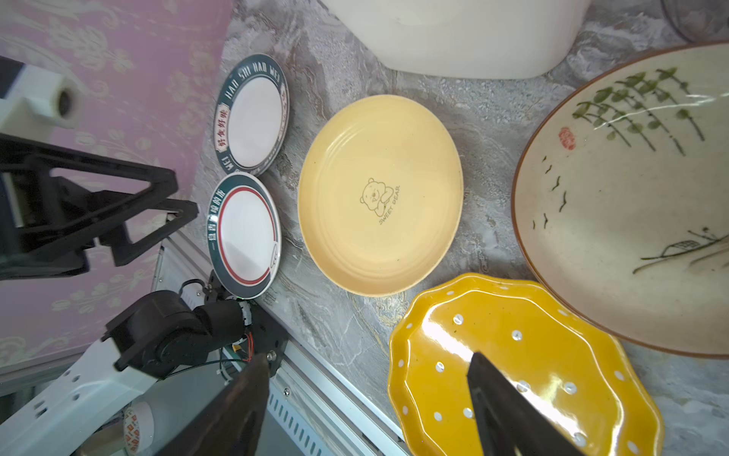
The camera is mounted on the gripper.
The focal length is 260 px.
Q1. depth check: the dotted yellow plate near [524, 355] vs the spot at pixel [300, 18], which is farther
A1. The spot at pixel [300, 18], it's more distant.

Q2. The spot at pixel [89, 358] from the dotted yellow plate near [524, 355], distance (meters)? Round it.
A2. The distance is about 0.44 m.

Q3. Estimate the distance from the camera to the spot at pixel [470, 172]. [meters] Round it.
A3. Estimated at 0.25 m.

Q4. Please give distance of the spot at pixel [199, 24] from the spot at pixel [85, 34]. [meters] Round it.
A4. It comes to 0.17 m.

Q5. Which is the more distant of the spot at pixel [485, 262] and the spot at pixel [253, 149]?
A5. The spot at pixel [253, 149] is the more distant one.

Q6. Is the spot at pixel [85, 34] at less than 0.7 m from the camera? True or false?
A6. true

